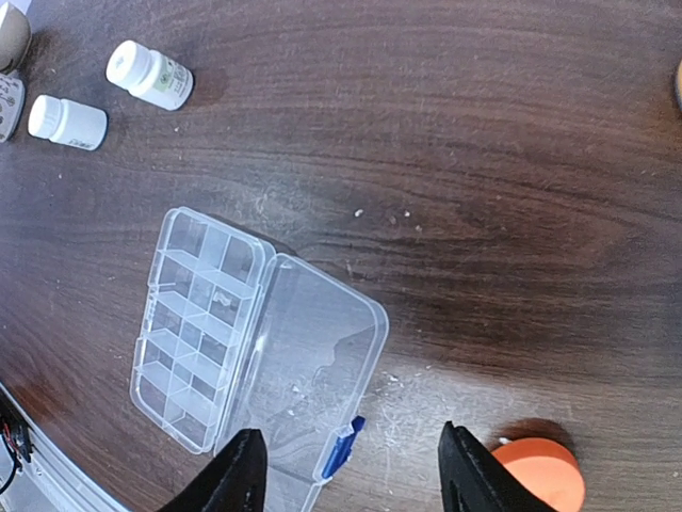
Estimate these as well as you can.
[request] Tell me the distance between the camera and the point at (499, 67).
[reply] 139 mm.
[request] The point at (640, 187) is how far from the camera?
[reply] 118 mm.
[request] how far apart the point at (92, 163) and the point at (331, 287)
[reply] 222 mm.
[request] Range to the point at (92, 163)?
[reply] 230 mm.
[request] What's the range from the camera to the point at (57, 321)?
[reply] 249 mm.
